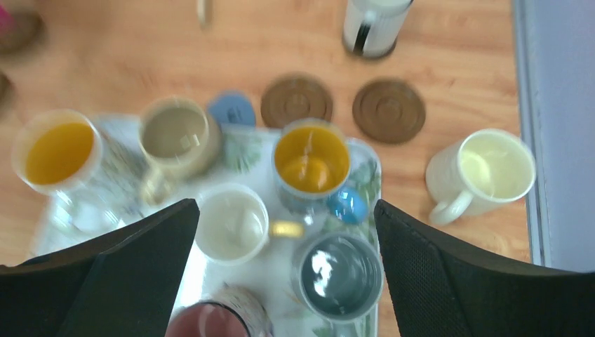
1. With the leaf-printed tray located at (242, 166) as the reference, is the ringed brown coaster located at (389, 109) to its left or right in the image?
Right.
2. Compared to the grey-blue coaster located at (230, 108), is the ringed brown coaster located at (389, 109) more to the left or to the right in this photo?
Right.
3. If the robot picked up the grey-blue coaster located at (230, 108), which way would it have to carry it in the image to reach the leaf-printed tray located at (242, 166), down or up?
Down.
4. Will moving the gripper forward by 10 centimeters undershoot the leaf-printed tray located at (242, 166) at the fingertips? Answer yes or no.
Yes.
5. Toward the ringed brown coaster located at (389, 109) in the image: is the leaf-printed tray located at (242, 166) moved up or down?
Up.
